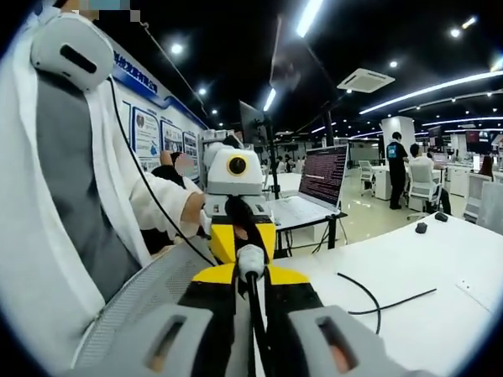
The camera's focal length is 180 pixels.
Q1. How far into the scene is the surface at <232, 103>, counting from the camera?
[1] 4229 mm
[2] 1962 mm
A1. 1

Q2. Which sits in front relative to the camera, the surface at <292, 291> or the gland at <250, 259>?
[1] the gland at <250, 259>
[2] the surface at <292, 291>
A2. 2

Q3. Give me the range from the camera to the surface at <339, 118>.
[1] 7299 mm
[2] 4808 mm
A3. 2

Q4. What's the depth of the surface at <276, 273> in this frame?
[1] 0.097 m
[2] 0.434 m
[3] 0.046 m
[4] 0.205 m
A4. 1

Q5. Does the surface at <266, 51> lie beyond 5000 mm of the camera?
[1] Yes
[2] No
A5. 2

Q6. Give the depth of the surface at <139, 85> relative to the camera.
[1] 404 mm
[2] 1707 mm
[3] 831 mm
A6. 2

